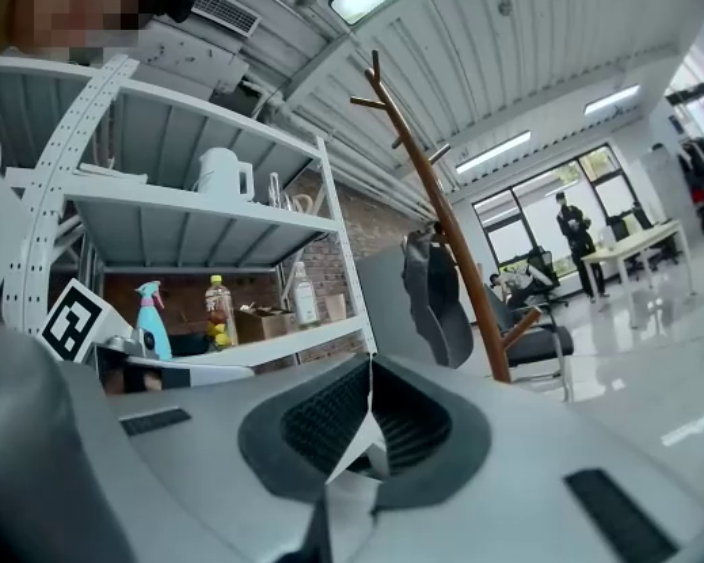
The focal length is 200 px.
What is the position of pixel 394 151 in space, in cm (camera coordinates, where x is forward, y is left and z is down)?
(246.8, -56.8, -181.0)

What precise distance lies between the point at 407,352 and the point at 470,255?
1408mm

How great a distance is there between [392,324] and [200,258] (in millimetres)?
1396

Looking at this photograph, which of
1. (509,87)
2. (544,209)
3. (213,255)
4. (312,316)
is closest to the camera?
(312,316)

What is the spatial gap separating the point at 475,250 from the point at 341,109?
3.519 meters

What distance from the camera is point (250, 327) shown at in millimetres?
629

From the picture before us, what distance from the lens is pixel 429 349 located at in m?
1.470

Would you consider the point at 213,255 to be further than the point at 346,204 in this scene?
No

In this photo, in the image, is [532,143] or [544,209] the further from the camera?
[544,209]

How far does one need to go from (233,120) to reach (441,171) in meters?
3.534

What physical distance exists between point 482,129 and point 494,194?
189.2cm

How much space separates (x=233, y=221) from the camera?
639mm

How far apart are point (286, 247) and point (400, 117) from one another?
0.817 m

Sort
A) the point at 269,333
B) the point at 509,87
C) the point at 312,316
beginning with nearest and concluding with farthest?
1. the point at 269,333
2. the point at 312,316
3. the point at 509,87

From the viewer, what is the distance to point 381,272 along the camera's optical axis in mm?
1718

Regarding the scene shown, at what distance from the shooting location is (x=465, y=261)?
0.329m

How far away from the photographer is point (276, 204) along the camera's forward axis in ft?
2.574

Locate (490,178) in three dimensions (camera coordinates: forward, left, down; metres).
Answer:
(3.358, -2.858, -2.092)

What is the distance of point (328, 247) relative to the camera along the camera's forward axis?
1.821 meters

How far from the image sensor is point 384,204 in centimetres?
316.0

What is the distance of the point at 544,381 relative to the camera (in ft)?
3.904

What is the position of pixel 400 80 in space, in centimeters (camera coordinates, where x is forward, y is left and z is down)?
(138.5, -43.6, -191.3)

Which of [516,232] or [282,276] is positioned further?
[516,232]
